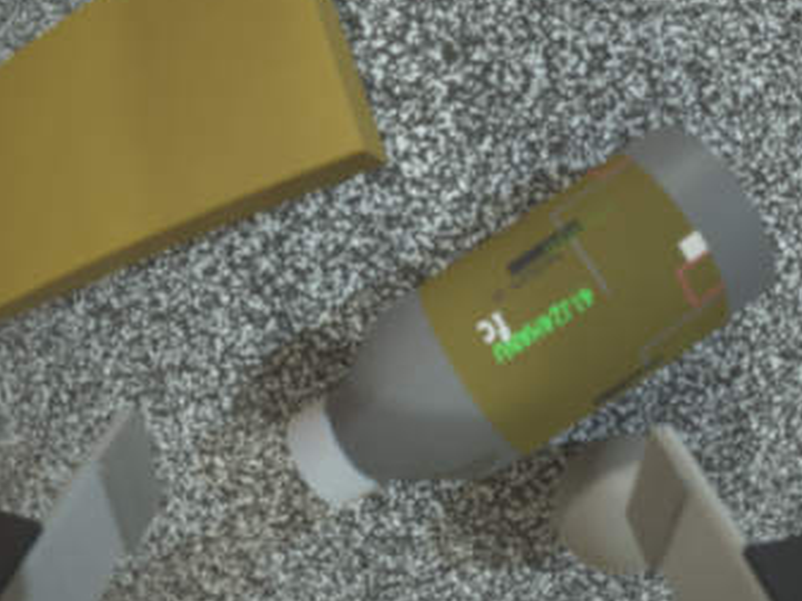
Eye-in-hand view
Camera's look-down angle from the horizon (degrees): 78
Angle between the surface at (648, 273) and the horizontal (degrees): 5
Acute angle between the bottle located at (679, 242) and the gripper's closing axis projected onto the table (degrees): 36
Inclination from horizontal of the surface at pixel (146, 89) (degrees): 0
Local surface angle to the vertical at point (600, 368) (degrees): 67
